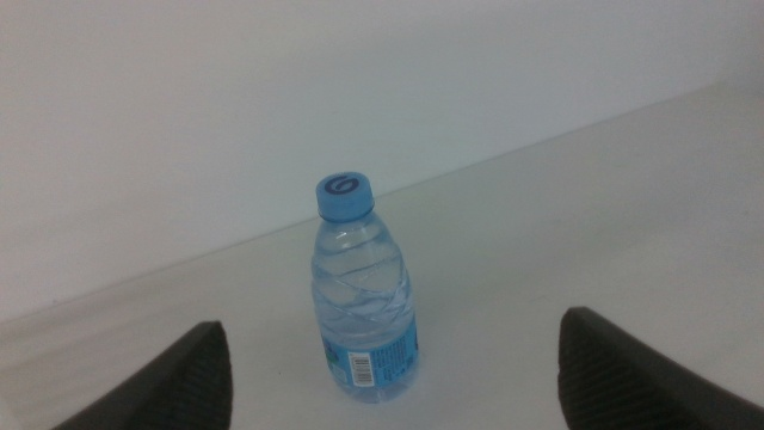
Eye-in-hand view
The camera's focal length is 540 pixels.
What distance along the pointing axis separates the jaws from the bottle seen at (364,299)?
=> About 17.9 centimeters
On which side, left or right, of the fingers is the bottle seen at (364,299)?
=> Left
